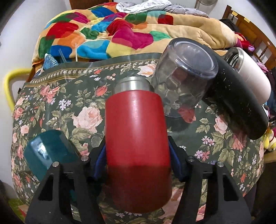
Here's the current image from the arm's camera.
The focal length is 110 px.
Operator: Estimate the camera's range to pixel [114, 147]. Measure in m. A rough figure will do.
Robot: 0.08
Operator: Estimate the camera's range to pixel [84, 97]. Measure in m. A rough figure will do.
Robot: 0.16
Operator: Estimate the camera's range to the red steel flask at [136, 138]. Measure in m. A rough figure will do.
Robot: 0.08
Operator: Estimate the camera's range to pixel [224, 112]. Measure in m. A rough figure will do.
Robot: 0.14
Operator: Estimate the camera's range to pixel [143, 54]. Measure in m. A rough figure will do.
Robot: 0.29
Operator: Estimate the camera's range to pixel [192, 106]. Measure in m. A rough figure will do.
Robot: 0.12
